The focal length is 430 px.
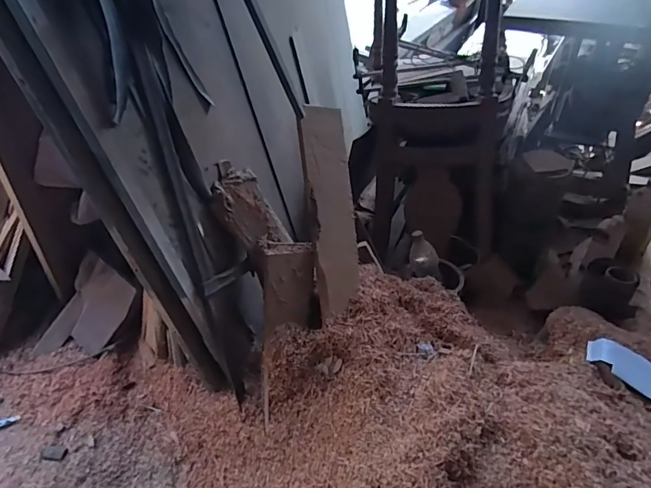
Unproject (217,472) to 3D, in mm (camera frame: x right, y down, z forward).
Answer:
(-263, 557, 1062)

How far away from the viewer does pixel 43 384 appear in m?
1.306

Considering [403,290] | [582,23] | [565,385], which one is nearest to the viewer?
[565,385]

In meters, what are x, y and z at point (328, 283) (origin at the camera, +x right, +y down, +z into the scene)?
(0.009, 0.097, 1.065)

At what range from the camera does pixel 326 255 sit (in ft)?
3.483

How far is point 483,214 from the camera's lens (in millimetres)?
1541

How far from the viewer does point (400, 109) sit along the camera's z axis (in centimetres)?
144.7

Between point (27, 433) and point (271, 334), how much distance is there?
0.807 m

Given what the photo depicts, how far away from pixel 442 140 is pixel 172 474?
4.186ft

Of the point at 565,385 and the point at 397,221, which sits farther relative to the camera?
the point at 397,221

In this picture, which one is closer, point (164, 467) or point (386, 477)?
point (386, 477)

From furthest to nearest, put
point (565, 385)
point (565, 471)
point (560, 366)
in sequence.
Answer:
1. point (560, 366)
2. point (565, 385)
3. point (565, 471)

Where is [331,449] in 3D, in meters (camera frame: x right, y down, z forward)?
(0.014, 0.432, 0.909)

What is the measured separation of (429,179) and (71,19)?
1.149 m

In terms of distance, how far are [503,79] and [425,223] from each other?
58.2cm

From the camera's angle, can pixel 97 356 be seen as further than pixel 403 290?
Yes

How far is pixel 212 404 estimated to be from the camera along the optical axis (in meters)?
1.142

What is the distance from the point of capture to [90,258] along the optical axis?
1392 millimetres

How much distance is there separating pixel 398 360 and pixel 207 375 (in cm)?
48.2

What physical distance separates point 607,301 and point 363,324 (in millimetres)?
867

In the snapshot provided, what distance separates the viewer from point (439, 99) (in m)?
1.457

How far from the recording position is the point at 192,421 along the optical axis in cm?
115.8

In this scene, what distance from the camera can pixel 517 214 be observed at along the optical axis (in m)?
1.510
